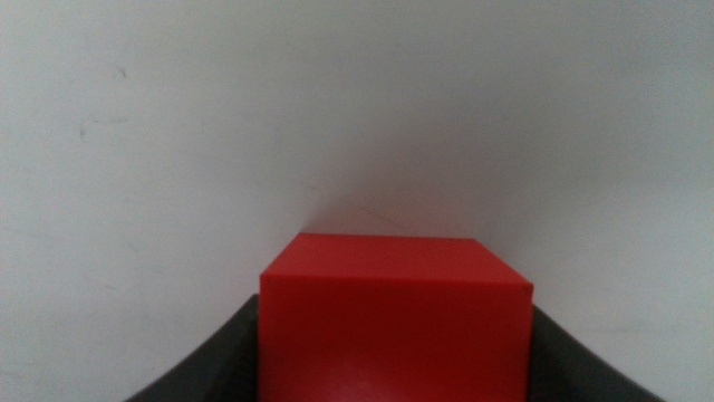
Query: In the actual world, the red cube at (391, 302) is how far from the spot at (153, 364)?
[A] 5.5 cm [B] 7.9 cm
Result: B
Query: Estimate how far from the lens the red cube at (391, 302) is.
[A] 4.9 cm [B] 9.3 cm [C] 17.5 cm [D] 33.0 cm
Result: B
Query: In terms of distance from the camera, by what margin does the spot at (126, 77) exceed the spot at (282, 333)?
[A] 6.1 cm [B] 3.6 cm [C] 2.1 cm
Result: B
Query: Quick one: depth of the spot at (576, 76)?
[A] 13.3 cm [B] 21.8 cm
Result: A
